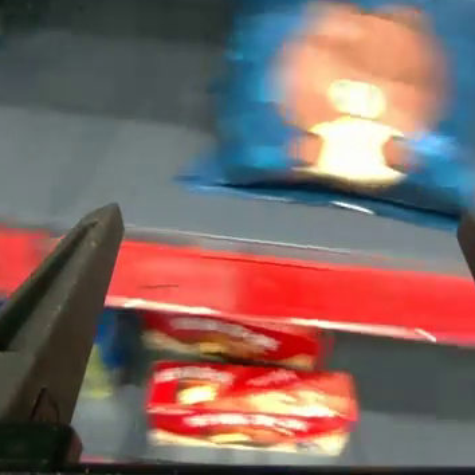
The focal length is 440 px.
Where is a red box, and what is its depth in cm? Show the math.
Pixel: (220, 405)
Endpoints: (148, 400), (357, 415)
Span in the image = sqrt((357 - 148)^2 + (415 - 400)^2) = 210 px
True span ≈ 23.6 cm
Distance = focal length * true span / span in the image = 440 * 23.6 / 210 = 49.4 cm
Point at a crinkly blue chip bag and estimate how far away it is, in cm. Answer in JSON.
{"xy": [358, 93], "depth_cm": 24.4}
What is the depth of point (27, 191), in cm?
27.7
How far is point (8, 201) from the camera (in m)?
0.269
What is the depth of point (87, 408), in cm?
58.0
